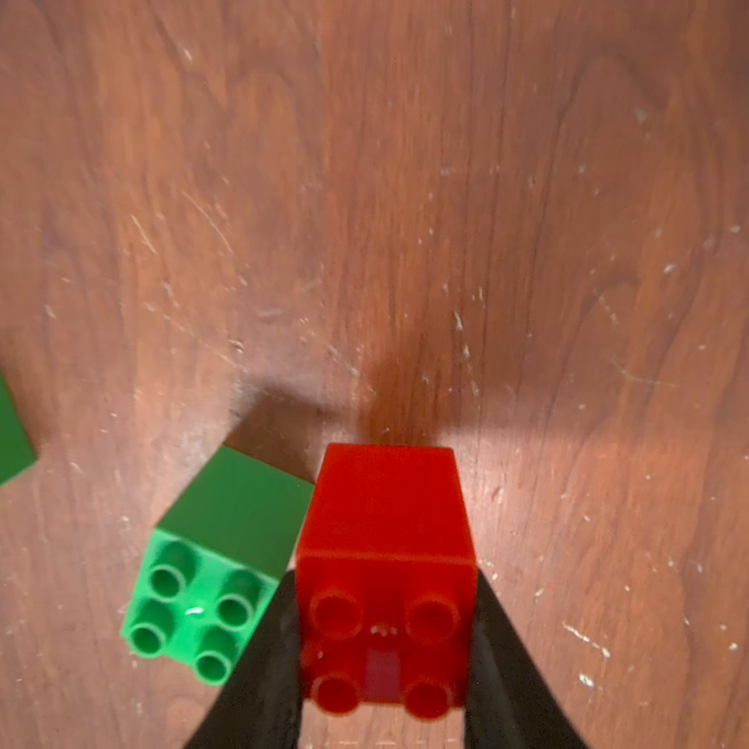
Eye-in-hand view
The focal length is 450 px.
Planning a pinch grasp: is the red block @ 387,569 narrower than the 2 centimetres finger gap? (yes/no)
No.
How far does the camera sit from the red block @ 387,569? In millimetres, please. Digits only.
76
